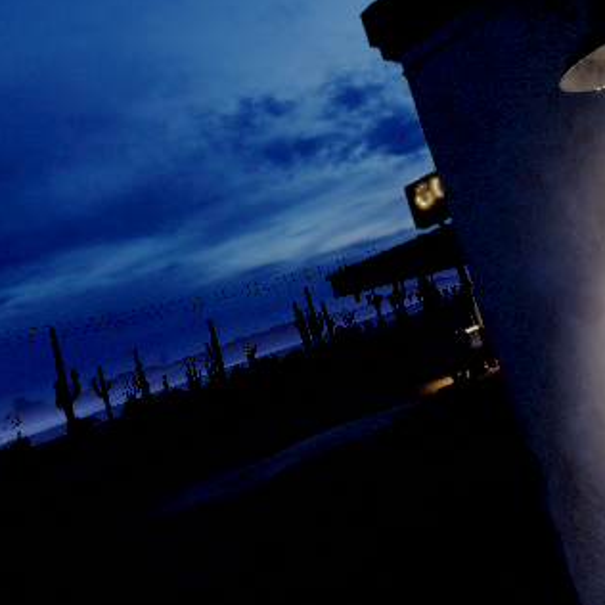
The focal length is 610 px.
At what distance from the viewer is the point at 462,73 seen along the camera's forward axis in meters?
2.49

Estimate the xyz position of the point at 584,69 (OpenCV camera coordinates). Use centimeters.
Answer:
(83, -68, 159)

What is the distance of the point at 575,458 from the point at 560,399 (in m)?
0.24

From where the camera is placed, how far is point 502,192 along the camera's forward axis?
8.04 feet

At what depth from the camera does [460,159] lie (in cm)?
259

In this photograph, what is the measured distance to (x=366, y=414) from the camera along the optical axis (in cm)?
2129

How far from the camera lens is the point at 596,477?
2386mm

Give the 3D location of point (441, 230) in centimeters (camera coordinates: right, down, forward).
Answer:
(397, -201, 1648)

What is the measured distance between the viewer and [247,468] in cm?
1917

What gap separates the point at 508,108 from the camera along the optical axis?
234 cm

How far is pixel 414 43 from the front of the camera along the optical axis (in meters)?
2.64

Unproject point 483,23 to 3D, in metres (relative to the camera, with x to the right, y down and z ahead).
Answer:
(0.77, -1.17, 2.35)

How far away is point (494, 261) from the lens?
8.39 feet

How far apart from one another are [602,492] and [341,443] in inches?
621
